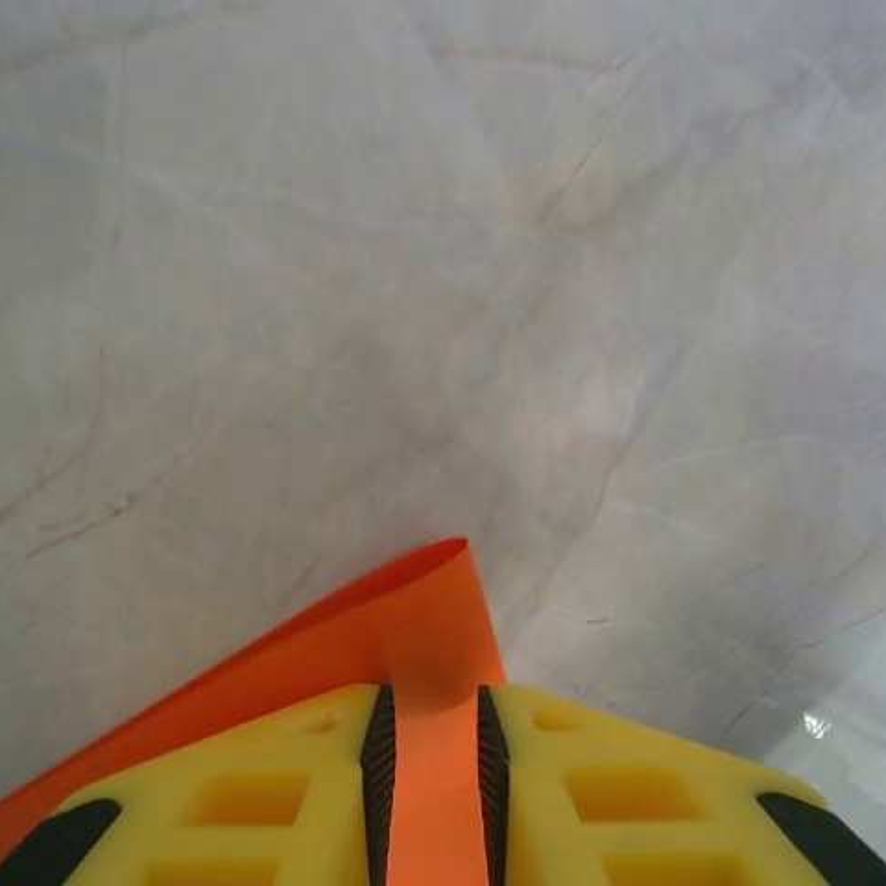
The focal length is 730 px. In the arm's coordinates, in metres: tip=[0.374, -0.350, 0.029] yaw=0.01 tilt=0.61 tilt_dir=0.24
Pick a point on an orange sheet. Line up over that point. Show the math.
Orange sheet: at (408, 626)
Spot straight below the gripper: (407, 693)
Gap right in the picture ≈ 0.000 m
Gap up in the picture ≈ 0.011 m
Picture right, in the arm's axes = (cos(yaw), sin(yaw)) = (cos(0.01), sin(0.01)) = (1.000, 0.010)
Picture up, in the arm's axes = (-sin(yaw), cos(yaw)) = (-0.010, 1.000)
Move = gap right · picture right + gap up · picture up = 0.000 · (1.000, 0.010) + 0.011 · (-0.010, 1.000) = (0.000, 0.011) m
New position = tip + move = (0.374, -0.350) + (0.000, 0.011) = (0.374, -0.339) m
Distance to move = √(0.000² + 0.011²) = 0.011 m
Lined up before the move (within 0.02 m)? 0.011 < 0.02, so yes
